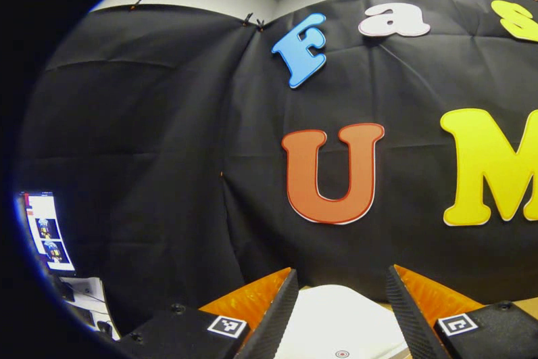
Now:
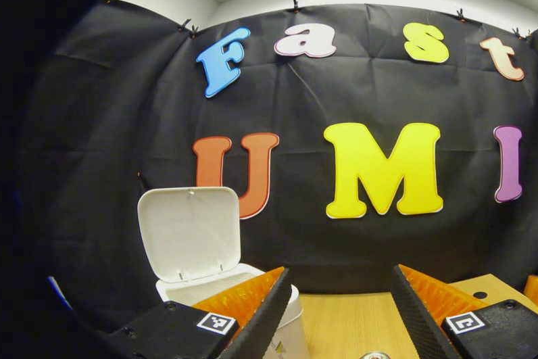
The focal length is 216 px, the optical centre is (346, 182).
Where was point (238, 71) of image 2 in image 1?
[323, 57]
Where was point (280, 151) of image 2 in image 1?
[386, 144]
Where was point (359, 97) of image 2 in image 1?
[474, 78]
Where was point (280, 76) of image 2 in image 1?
[373, 58]
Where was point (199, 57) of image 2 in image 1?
[275, 48]
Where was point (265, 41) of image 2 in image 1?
[344, 25]
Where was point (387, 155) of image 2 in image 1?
[515, 147]
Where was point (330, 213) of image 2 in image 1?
[449, 219]
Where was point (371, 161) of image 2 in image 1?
[498, 156]
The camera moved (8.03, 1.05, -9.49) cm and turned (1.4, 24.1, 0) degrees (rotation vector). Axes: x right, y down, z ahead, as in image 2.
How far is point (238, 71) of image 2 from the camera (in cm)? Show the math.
In image 1: (323, 57)
Lens distortion: too large to triangulate
Estimated depth ~ 62.3 cm
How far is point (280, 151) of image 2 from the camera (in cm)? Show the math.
In image 1: (386, 144)
Lens distortion: too large to triangulate
Estimated depth ~ 61.2 cm
